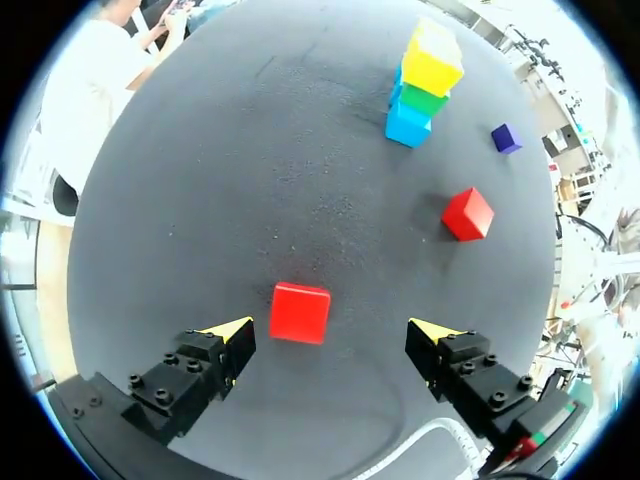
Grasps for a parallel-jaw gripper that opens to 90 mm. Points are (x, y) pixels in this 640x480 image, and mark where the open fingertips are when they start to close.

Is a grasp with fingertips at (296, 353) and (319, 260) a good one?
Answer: Yes

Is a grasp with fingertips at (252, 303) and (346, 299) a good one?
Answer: Yes

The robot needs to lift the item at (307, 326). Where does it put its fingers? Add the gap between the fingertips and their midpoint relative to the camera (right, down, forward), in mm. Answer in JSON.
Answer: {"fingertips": [[258, 300], [339, 313]], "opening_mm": 53, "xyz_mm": [-20, 41, 131]}

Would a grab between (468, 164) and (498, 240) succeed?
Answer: No

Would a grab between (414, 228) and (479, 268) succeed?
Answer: No

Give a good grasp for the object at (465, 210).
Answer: [[440, 175], [475, 261]]

